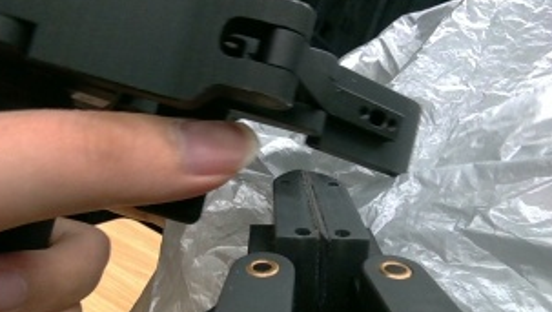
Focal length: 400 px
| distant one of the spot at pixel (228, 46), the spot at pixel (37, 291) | spot at pixel (37, 291) |
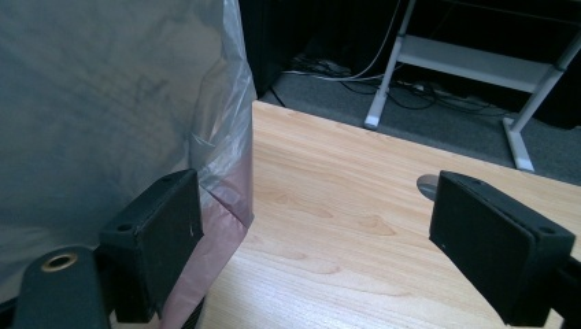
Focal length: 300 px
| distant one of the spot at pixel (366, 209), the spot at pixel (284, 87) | spot at pixel (284, 87) |
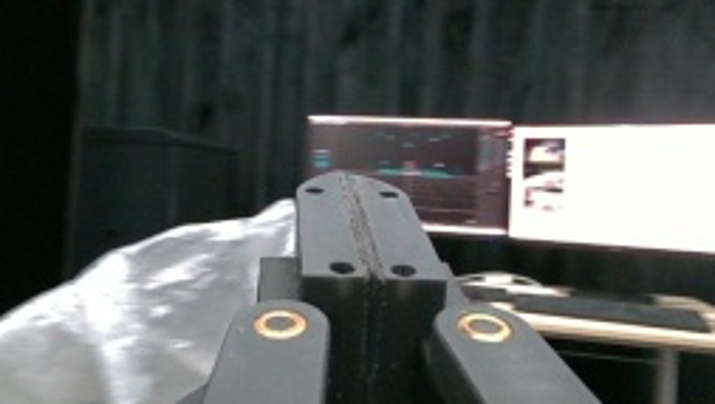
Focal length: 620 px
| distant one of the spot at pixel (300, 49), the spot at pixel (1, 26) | spot at pixel (300, 49) |
